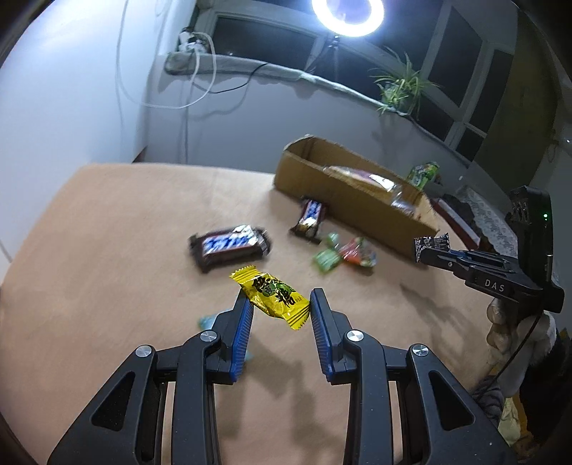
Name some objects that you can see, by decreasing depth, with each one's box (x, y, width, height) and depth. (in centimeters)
1. green snack bag: [406, 162, 34, 28]; 83.6 cm
2. green potted plant: [371, 48, 68, 68]; 56.3 cm
3. clear plastic bag: [324, 166, 78, 38]; 31.7 cm
4. cardboard box: [274, 136, 164, 124]; 28.9 cm

